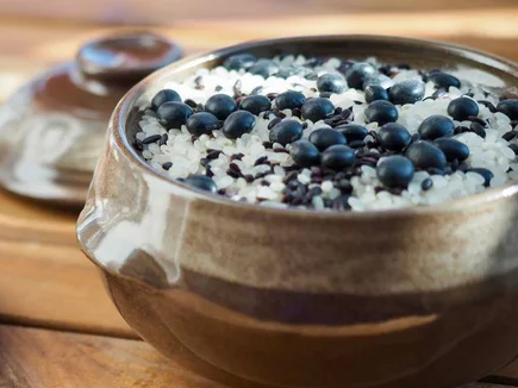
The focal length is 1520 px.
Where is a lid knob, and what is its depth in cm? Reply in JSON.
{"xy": [125, 57], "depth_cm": 61.5}
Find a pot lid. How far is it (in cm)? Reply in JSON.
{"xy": [66, 118], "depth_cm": 61.4}
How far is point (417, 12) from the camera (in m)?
0.762
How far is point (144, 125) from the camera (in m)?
0.508
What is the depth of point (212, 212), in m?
0.454
